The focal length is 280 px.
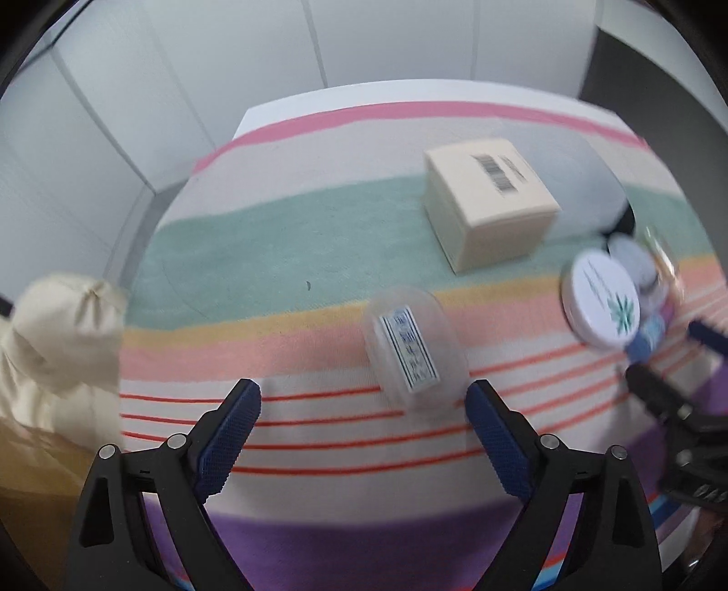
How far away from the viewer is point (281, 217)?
17.6 centimetres

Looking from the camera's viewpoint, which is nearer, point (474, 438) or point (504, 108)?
point (474, 438)

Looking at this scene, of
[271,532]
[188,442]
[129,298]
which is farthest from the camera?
[129,298]

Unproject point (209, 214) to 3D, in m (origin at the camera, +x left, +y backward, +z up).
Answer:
(0.118, -0.186, 0.071)

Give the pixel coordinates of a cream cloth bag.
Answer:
(59, 337)

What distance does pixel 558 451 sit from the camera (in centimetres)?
6.2

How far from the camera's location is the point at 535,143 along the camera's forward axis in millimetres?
186

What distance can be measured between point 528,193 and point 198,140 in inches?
47.95

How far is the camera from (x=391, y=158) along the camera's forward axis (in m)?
0.19

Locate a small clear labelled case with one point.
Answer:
(417, 350)

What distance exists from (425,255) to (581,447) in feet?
0.47

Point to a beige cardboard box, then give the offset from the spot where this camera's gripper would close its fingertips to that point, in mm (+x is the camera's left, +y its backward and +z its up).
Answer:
(492, 200), offset (-60, 19, 83)

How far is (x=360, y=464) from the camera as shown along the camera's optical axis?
0.12 metres

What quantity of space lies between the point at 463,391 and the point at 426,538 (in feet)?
0.25

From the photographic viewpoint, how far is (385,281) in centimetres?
14.9

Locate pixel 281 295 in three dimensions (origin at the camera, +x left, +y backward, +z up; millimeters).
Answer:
(45, -153, 6)

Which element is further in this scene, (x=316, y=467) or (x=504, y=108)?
(x=504, y=108)

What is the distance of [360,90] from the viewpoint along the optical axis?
24.6 centimetres

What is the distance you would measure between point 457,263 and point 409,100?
208 millimetres

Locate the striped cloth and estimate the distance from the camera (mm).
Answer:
(319, 255), 161 mm

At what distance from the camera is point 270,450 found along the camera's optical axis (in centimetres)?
12.2
